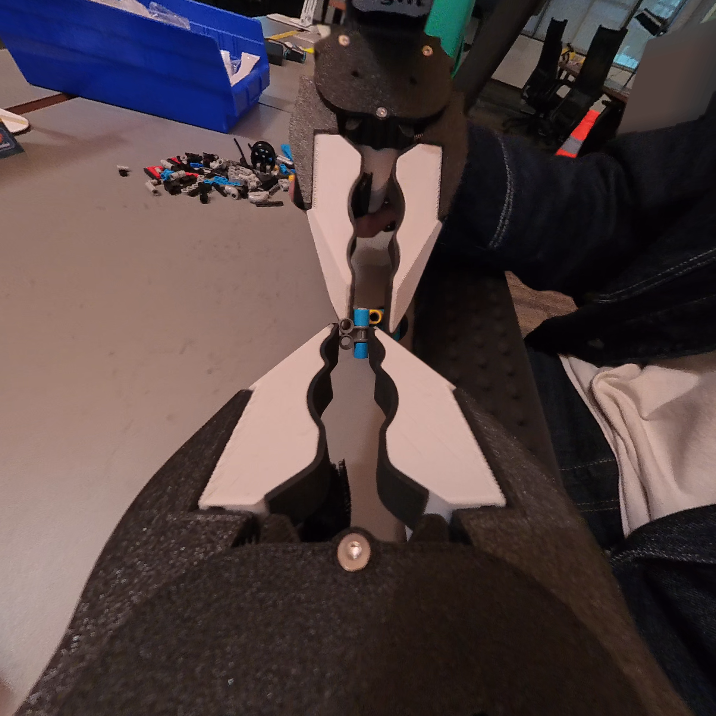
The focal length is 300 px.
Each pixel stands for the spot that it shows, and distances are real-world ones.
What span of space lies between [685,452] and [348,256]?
0.305 m

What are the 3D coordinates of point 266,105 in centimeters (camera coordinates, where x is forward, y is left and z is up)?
(55.5, 16.9, 46.7)

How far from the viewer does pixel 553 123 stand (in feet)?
9.993

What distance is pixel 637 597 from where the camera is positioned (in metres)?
0.212

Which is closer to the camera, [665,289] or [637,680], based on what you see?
[637,680]

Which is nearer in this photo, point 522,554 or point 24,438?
point 522,554

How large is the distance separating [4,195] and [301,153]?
0.315m

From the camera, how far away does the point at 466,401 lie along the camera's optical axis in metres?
0.090

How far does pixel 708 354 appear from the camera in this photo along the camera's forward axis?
25.4cm

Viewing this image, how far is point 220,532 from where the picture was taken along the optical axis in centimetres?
5.8

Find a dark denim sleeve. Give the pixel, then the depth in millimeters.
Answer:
(542, 217), 282 millimeters

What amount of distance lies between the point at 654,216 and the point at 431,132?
25.7 centimetres

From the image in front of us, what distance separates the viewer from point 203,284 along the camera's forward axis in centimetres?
25.5

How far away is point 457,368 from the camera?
229 millimetres

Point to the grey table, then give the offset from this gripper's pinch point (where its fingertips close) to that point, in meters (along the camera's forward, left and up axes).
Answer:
(116,310), offset (0.069, 0.178, 0.021)

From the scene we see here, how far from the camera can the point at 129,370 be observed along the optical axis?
196mm

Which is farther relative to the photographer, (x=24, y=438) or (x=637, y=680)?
(x=24, y=438)

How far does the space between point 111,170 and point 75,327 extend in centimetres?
23.3

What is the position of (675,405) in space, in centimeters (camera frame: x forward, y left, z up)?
(26.0, -27.5, -4.1)
